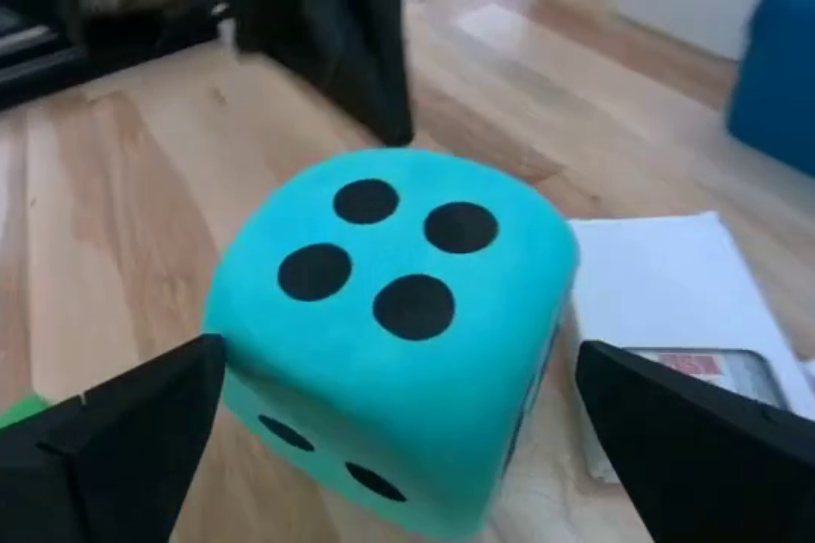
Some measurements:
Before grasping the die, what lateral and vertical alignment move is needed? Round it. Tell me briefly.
Move 0 centimetres to the left and 2 centimetres up.
